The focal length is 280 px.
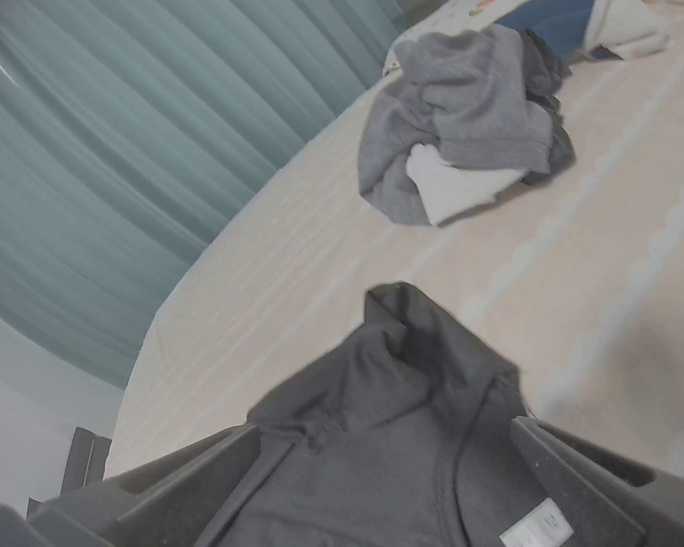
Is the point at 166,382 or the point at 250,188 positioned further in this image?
the point at 250,188

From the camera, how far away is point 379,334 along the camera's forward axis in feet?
0.46

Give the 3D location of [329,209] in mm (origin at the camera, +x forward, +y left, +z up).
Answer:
(457, 22, 107)

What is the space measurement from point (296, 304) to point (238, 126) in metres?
1.24

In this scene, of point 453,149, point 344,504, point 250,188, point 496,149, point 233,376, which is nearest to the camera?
point 344,504

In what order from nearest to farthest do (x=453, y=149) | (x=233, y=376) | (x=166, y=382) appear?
1. (x=453, y=149)
2. (x=233, y=376)
3. (x=166, y=382)

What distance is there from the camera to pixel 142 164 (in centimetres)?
120.3

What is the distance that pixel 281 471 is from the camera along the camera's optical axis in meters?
0.20

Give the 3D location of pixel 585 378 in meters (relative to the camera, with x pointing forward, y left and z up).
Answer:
(0.104, -0.126, -0.055)

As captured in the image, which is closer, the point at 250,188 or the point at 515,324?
the point at 515,324

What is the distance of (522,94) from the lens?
16.6 centimetres

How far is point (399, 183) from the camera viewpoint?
27.8 cm

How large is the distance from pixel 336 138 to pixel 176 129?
92.4cm

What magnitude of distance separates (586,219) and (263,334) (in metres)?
0.37

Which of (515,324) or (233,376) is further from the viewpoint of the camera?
(233,376)

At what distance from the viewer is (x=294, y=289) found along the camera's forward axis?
0.37 metres

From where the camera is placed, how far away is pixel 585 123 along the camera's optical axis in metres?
0.19

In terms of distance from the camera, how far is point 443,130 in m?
0.20

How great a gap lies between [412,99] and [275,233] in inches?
15.79

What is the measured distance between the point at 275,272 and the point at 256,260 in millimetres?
133

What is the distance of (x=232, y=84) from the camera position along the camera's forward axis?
1115mm

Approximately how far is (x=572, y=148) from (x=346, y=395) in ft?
0.88

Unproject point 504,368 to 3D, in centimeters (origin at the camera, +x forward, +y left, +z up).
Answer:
(13.1, -8.9, -5.2)
